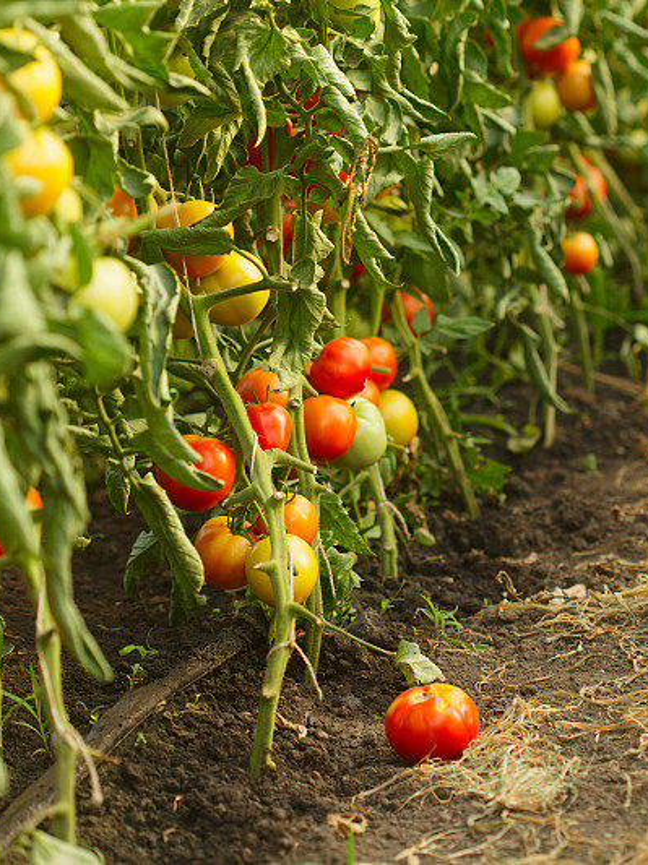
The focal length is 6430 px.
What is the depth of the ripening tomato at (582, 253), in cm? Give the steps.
Opposite edges: (580, 231), (580, 276)
True span ≈ 3.5 cm
Span in the image = 276 - 231 = 45 px
Distance = focal length · true span / span in the image = 6430 · 3.5 / 45 = 500.1 cm
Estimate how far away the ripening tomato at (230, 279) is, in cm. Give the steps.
Opposite edges: (210, 320), (262, 271)
True span ≈ 5.0 cm
Span in the image = √((262 - 210)² + (320 - 271)²) = 71 px
Distance = focal length · true span / span in the image = 6430 · 5.0 / 71 = 452.8 cm
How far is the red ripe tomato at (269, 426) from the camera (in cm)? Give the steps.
Opposite edges: (269, 402), (269, 450)
True span ≈ 3.4 cm
Span in the image = 450 - 402 = 48 px
Distance = focal length · true span / span in the image = 6430 · 3.4 / 48 = 455.5 cm
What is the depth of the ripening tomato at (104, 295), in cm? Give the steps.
Opposite edges: (80, 288), (132, 326)
True span ≈ 4.3 cm
Span in the image = √((132 - 80)² + (326 - 288)²) = 64 px
Distance = focal length · true span / span in the image = 6430 · 4.3 / 64 = 432.0 cm
